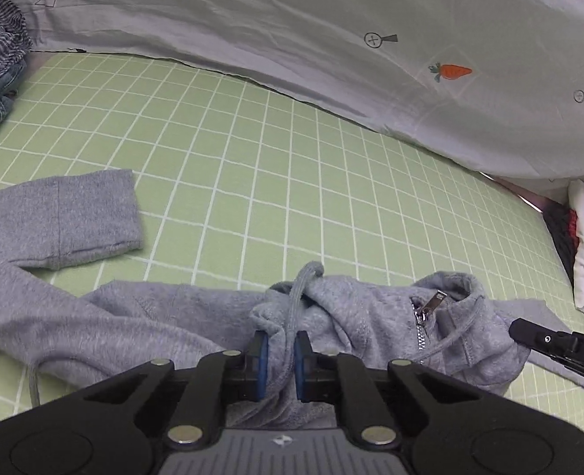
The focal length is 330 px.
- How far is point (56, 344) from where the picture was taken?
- 14.3 centimeters
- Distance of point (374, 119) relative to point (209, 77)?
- 27.8 centimeters
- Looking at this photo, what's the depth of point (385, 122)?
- 52.8 centimeters
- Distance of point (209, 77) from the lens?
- 45.0 centimeters
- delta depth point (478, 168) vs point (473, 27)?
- 20.6 centimeters
